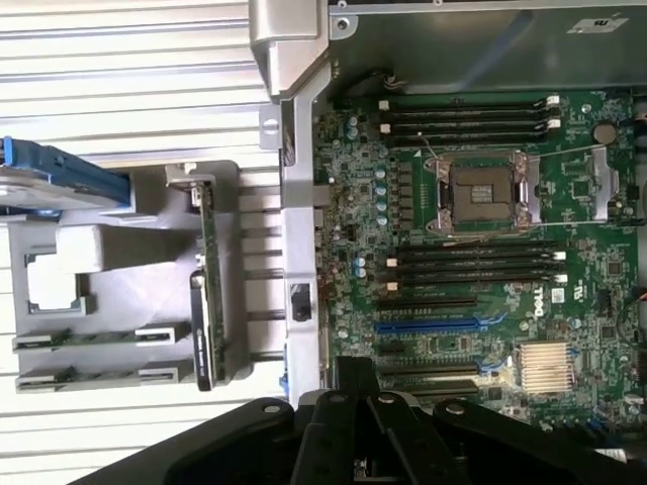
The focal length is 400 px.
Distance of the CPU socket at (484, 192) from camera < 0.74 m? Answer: Yes
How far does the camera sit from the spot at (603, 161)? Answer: Around 0.303 m
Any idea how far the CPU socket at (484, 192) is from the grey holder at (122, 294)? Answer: Around 0.346 m
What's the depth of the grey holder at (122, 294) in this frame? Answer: Around 0.370 m
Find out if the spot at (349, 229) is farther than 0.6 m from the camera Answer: No
